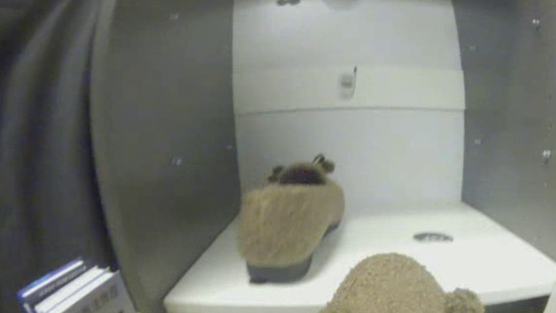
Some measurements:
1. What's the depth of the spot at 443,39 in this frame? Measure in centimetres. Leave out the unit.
42
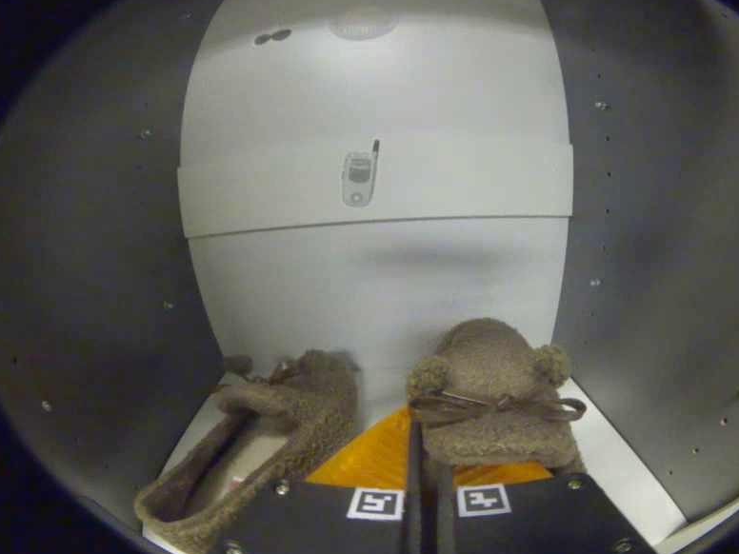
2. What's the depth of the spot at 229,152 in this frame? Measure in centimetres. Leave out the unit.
22
